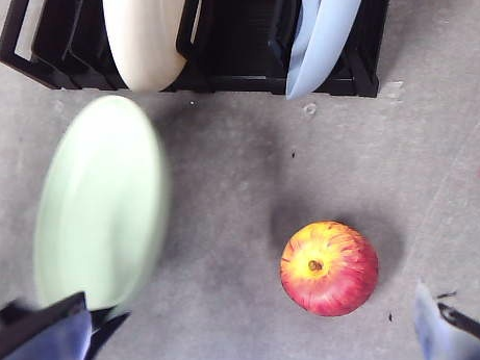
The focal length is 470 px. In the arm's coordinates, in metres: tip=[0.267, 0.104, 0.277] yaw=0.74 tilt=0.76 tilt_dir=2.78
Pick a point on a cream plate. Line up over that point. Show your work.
Cream plate: at (145, 25)
Going straight down, the gripper lands at: (386, 338)
Error right in the image ≈ -0.137 m
Error up in the image ≈ 0.219 m
Image right, in the arm's axes = (cos(yaw), sin(yaw)) = (cos(0.74), sin(0.74)) = (0.738, 0.674)
Image up, in the arm's axes = (-sin(yaw), cos(yaw)) = (-0.674, 0.738)
Move = error right × image right + error up × image up = -0.137 × (0.738, 0.674) + 0.219 × (-0.674, 0.738) = (-0.249, 0.069) m
New position = tip + move = (0.267, 0.104) + (-0.249, 0.069) = (0.018, 0.173) m
Length of the move = √((-0.249)² + 0.069²) = 0.258 m
Lined up to begin with (within 0.02 m)? 0.258 ≥ 0.02, so no
